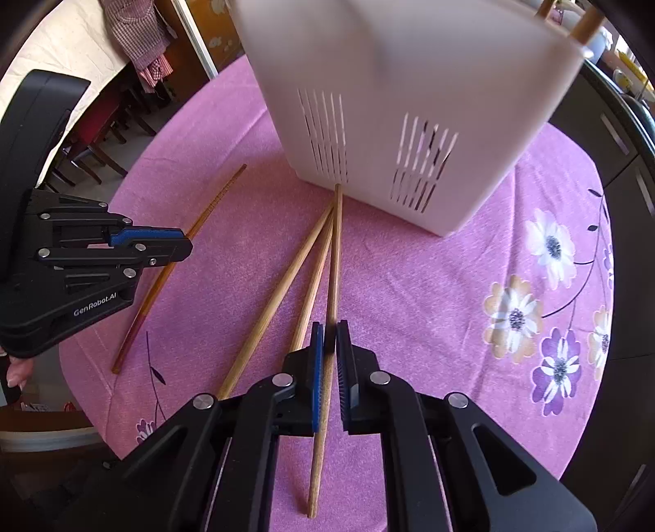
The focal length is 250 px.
Operator: Distance of point <452, 179> from camera < 20cm?
Options: Yes | No
Robot: Yes
Operator: Let me know the depth of point <218, 205>.
Options: 50.6cm | 12.6cm | 31.8cm | 20.0cm
Robot: 20.0cm
Operator: Who is nearer to the camera, point <458, 332> or point <214, 88>?
Options: point <458, 332> | point <214, 88>
Robot: point <458, 332>
Operator: Any idea how far point <458, 332> is from point <174, 213>?
Options: 3.9cm | 7.3cm | 25.9cm | 13.7cm
Robot: 25.9cm
Operator: What's the distance from my viewpoint to point <427, 388>?
Options: 33.0cm | 50.2cm | 14.3cm | 21.7cm
Robot: 14.3cm
